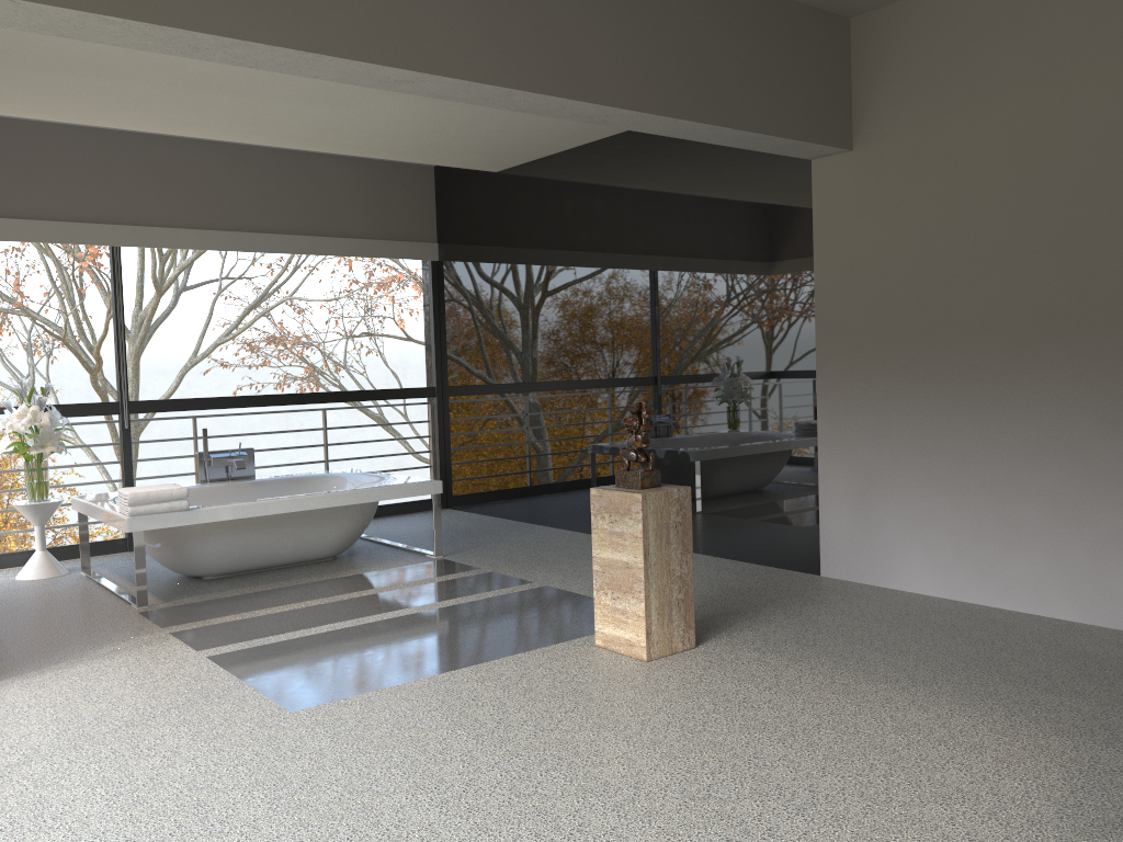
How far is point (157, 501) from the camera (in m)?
5.311
